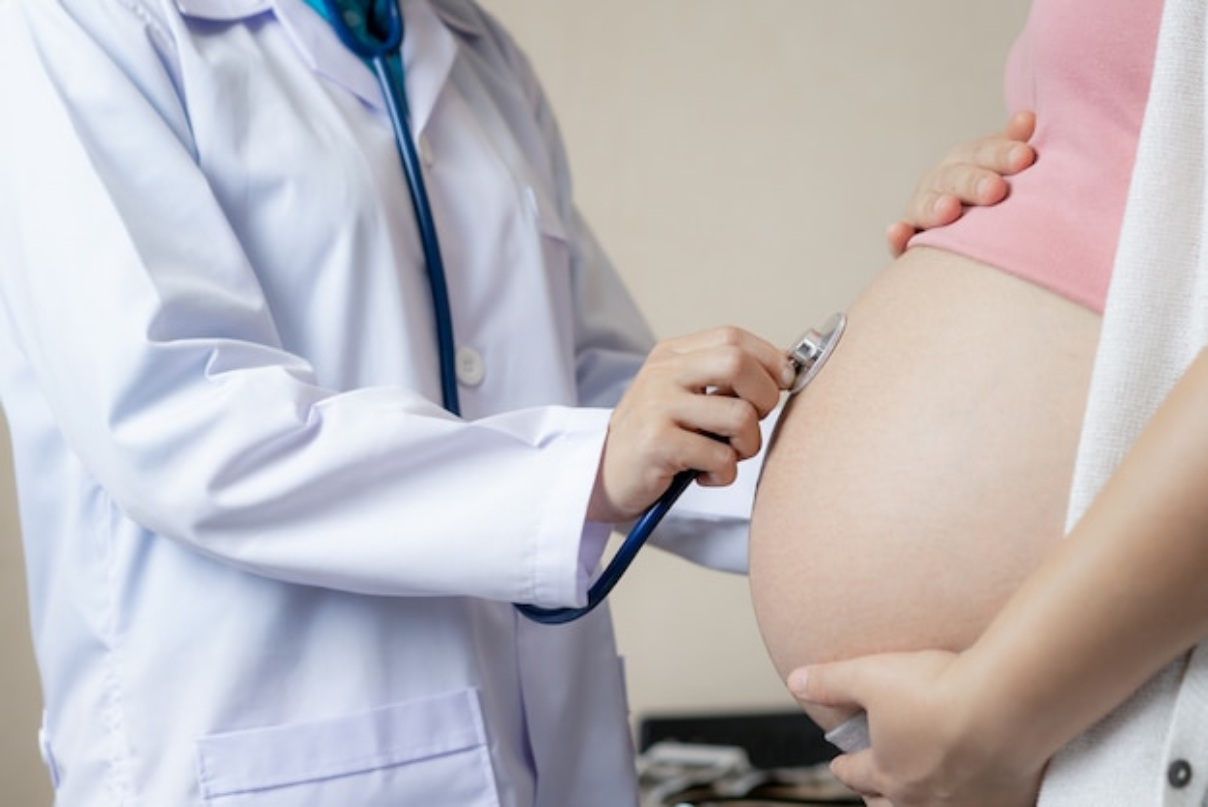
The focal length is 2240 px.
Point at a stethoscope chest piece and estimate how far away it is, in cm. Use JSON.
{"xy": [815, 350], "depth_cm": 107.5}
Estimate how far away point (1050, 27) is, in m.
1.03
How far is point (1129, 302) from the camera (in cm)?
91.3
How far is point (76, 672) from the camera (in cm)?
120.0
